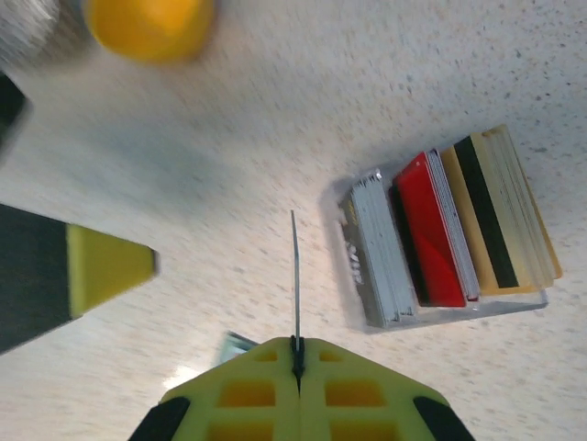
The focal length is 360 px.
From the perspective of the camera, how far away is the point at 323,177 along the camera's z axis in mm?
292

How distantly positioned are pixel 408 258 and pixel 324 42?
197 millimetres

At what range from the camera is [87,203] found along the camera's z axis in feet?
1.16

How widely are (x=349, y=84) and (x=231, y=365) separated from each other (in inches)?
10.63

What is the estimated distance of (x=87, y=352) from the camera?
33.3cm

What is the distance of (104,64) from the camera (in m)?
0.37

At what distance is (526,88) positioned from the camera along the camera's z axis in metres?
0.26

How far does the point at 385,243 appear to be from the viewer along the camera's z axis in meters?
0.22

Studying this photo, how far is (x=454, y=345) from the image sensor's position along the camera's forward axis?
0.25 meters

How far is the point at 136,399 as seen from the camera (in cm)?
31.4

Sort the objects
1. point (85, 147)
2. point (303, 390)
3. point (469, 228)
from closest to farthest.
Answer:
point (303, 390), point (469, 228), point (85, 147)

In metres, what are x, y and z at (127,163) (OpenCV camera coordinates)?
(-0.162, -0.059, 0.347)

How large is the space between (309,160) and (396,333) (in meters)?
0.15

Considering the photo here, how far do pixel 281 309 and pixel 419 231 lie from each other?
12.7 cm

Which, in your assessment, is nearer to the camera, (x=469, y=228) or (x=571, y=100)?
(x=469, y=228)

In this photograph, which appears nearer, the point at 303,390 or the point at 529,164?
the point at 303,390

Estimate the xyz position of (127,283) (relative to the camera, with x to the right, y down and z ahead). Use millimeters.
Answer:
(-69, 24, 148)

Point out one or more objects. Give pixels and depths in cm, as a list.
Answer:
- credit cards [431, 234]: 21.2 cm
